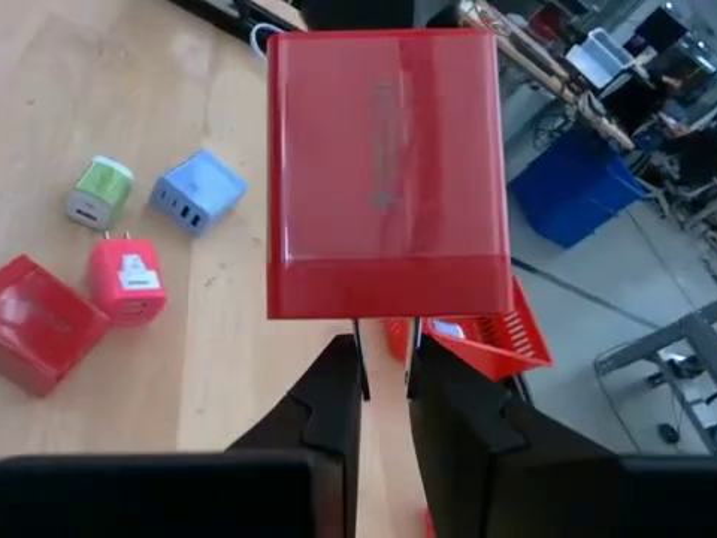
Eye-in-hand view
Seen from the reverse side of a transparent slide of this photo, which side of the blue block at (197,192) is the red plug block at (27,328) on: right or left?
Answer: Right
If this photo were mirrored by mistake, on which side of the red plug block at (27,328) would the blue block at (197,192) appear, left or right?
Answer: Left
